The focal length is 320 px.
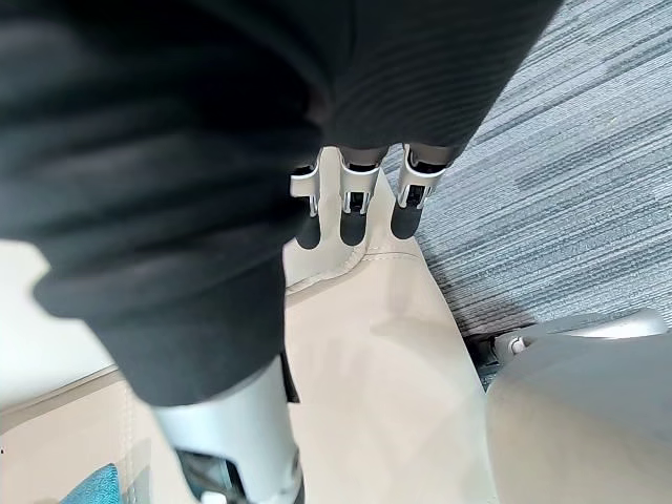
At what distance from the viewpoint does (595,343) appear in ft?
0.580

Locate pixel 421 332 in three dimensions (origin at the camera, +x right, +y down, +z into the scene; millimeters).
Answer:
(72, 53, 247)

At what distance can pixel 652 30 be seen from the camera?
1.724ft

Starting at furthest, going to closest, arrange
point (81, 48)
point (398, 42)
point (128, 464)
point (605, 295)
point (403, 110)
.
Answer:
1. point (605, 295)
2. point (128, 464)
3. point (403, 110)
4. point (398, 42)
5. point (81, 48)

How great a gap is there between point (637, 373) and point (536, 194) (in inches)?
20.08

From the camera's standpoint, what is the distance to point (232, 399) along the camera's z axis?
0.197 feet

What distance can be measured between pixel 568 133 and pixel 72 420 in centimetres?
81.4

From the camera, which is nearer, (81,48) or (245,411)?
(81,48)

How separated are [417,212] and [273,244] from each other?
0.425 feet

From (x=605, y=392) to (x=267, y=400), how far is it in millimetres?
142

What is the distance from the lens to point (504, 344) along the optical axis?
0.506 metres

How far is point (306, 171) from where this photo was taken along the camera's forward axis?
0.130m

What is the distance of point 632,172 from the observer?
50.5cm

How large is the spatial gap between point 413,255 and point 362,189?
15.2cm

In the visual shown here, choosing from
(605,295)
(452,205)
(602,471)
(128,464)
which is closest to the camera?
(602,471)

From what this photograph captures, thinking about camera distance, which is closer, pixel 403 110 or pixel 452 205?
pixel 403 110

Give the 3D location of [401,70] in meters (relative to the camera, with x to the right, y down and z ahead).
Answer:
(0.015, -0.040, 0.065)

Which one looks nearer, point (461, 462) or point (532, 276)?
point (461, 462)

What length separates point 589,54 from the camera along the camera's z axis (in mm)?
560

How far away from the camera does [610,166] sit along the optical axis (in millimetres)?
518

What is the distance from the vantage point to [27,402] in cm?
29.6

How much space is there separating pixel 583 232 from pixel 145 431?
65.8 cm

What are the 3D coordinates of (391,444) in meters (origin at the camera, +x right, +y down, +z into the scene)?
(0.042, 0.121, 0.213)
